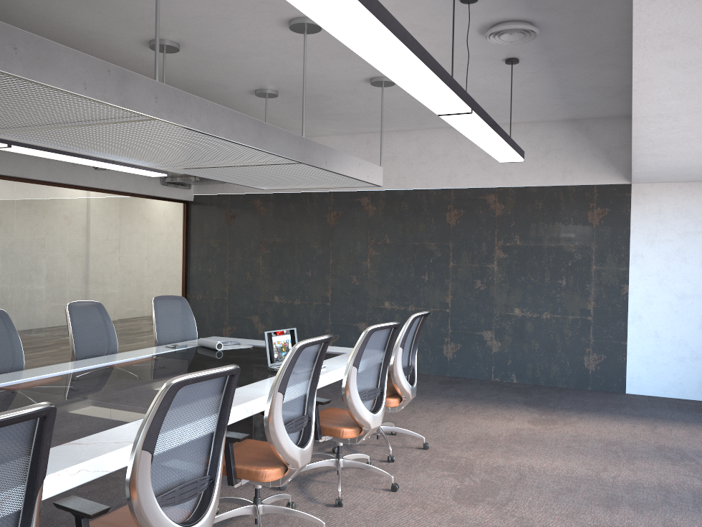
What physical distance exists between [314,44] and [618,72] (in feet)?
9.33

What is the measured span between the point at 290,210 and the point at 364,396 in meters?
5.71

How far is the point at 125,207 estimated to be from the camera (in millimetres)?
9105

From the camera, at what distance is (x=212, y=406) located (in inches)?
103

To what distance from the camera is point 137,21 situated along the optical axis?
484 centimetres

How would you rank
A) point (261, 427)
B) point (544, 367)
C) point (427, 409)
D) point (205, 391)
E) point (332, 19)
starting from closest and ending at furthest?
point (332, 19), point (205, 391), point (261, 427), point (427, 409), point (544, 367)

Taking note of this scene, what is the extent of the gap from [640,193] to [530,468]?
4243 millimetres

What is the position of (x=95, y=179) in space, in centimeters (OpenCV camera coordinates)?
(-339, -111, 842)

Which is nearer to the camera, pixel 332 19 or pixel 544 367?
pixel 332 19

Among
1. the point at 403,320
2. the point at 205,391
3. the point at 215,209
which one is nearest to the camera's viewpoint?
the point at 205,391

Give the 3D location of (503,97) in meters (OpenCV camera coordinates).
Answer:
(1.66, -1.80, 6.90)

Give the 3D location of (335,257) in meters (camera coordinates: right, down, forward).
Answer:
(-0.23, -0.08, 9.29)

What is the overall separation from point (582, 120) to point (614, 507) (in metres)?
5.21

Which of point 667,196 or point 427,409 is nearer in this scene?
point 427,409

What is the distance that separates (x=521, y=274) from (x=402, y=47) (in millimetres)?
6047

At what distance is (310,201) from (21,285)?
158 inches

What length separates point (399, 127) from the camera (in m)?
8.64

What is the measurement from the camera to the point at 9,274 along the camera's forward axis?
24.3ft

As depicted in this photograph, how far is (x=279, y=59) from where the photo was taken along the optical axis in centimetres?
571

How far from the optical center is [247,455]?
11.8ft

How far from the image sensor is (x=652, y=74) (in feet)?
10.5

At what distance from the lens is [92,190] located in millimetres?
8495

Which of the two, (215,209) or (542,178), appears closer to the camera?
(542,178)
